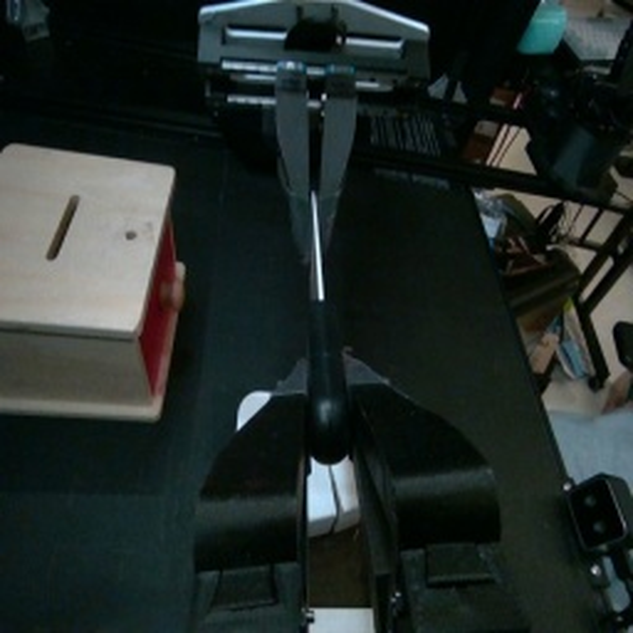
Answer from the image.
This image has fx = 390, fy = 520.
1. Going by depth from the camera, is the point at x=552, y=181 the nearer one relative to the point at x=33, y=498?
nope
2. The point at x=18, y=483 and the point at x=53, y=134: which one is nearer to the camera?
the point at x=18, y=483
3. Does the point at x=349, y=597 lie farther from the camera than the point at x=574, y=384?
nope
